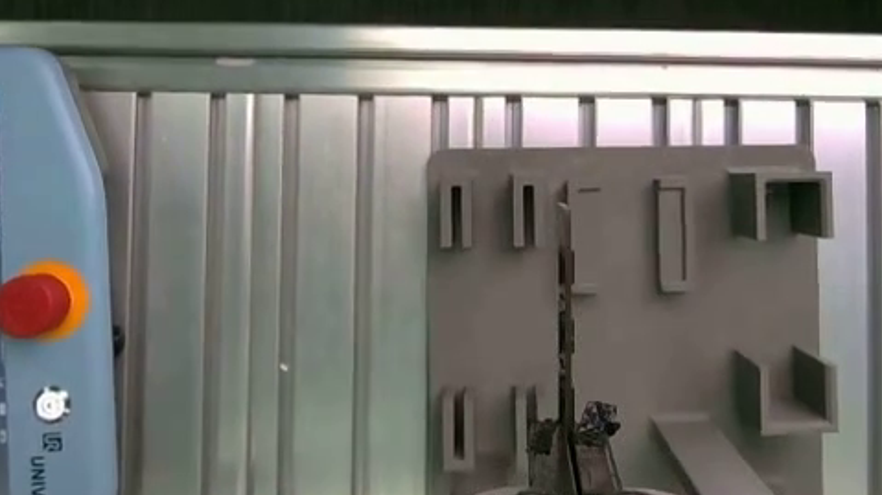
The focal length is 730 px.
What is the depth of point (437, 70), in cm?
39.3
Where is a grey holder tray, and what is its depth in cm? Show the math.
Location: (693, 264)
Opposite edges: (430, 336), (818, 332)
Size in the image = sqrt((818 - 430)^2 + (336 - 332)^2) = 388 px
Actual size: about 20.5 cm
Distance = focal length * actual size / size in the image = 730 * 20.5 / 388 = 38.6 cm
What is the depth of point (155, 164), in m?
0.384
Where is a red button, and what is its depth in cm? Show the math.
Location: (34, 302)
Opposite edges: (32, 275), (32, 337)
Size in the image = 337 - 275 = 62 px
Actual size: about 2.8 cm
Distance = focal length * actual size / size in the image = 730 * 2.8 / 62 = 33.0 cm
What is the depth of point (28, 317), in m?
0.325
